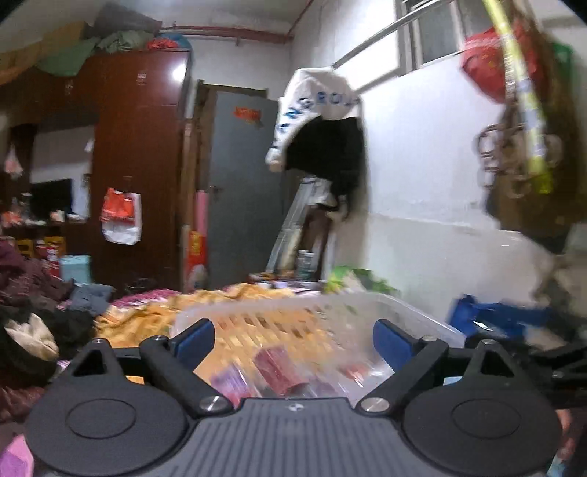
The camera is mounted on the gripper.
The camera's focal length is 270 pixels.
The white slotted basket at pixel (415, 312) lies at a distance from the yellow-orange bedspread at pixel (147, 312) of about 106 centimetres.
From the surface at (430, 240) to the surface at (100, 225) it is 243 centimetres.
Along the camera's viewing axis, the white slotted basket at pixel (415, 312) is 32 centimetres out.
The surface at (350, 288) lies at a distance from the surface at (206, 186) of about 205 centimetres.
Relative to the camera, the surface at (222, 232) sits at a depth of 263 centimetres.
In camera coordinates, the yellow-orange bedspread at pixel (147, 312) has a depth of 103 centimetres.
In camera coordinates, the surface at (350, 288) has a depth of 93 centimetres.
